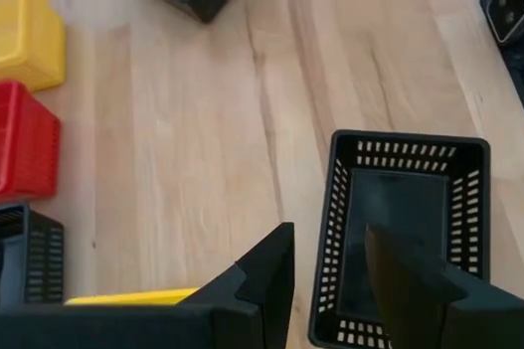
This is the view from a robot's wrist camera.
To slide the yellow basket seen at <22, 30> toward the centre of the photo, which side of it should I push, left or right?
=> left
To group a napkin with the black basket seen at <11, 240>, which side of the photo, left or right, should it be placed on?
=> left
